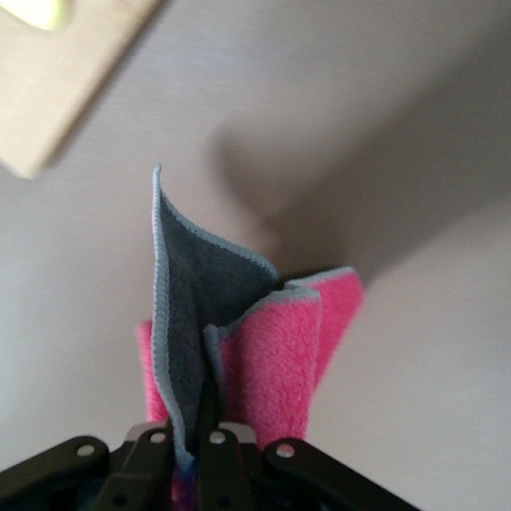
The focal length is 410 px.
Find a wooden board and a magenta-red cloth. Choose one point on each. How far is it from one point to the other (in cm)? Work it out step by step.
Wooden board: pixel (15, 82), depth ≈ 20.6 cm
Magenta-red cloth: pixel (278, 351), depth ≈ 15.1 cm
Gap across the image ≈ 17.6 cm
Depth gap = 20.6 − 15.1 = 5.5 cm
Total distance = √(gap across the image² + depth gap²) = √(17.6² + 5.5²) = 18.4 cm
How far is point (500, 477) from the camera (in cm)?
30.6
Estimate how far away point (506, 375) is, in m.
0.258
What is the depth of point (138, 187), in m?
0.237
